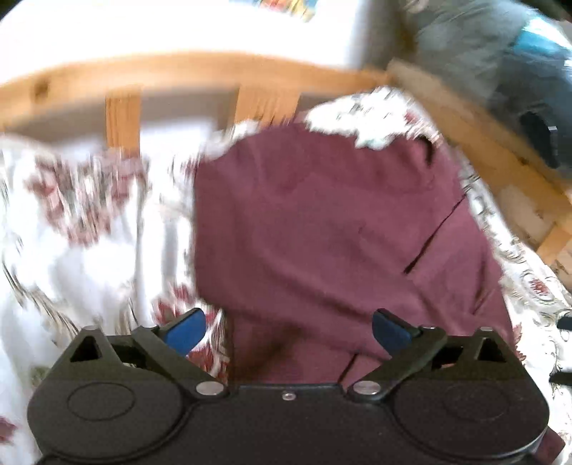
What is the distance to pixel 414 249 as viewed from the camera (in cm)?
29.4

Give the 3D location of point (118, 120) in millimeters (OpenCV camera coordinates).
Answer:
(-213, -158, 258)

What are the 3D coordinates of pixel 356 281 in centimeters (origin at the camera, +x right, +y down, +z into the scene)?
(6.1, 3.1, 23.9)

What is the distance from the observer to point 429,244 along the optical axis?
30.0 cm

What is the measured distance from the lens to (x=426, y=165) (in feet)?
1.159

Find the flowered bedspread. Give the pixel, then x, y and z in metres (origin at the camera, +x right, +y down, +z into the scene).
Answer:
(89, 233), at (-0.200, -0.014, 0.214)

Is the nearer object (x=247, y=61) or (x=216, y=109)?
(x=247, y=61)

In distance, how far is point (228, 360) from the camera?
18.8cm

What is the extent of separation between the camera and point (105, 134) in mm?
263

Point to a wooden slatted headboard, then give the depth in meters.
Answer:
(196,72), 0.280 meters

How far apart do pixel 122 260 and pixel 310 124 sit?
1.034ft

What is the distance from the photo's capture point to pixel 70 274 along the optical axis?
7.21 inches

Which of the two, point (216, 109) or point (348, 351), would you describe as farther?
point (216, 109)

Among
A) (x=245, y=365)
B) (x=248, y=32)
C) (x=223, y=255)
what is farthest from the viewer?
(x=248, y=32)

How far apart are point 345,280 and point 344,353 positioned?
0.065m

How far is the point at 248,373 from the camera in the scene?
184 mm

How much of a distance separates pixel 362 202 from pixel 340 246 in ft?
0.272

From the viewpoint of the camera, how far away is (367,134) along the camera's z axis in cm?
36.7

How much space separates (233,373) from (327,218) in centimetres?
16.3
